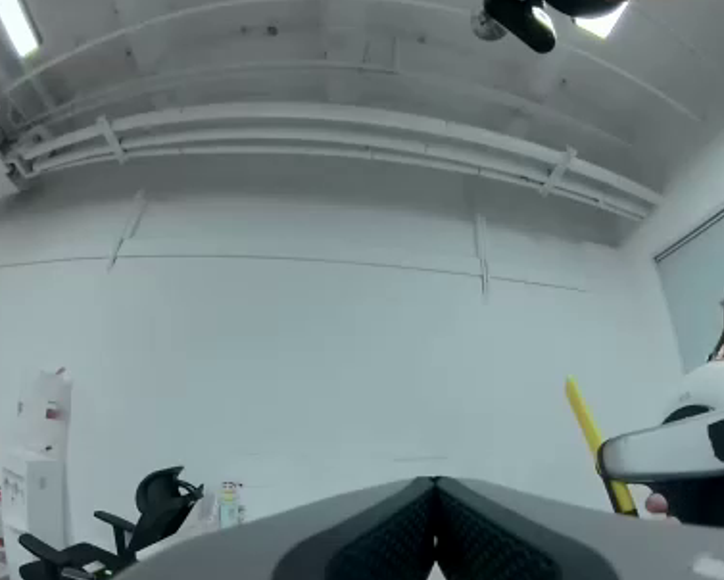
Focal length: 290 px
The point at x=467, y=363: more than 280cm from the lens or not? No.
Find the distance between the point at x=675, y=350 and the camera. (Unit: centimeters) Its depth is about 124.7cm.
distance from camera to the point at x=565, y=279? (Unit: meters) Estimated at 1.805m.
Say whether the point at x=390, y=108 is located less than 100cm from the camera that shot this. No.
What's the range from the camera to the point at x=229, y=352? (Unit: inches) 60.9in from the camera.
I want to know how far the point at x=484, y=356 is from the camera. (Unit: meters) 1.528m from the camera.
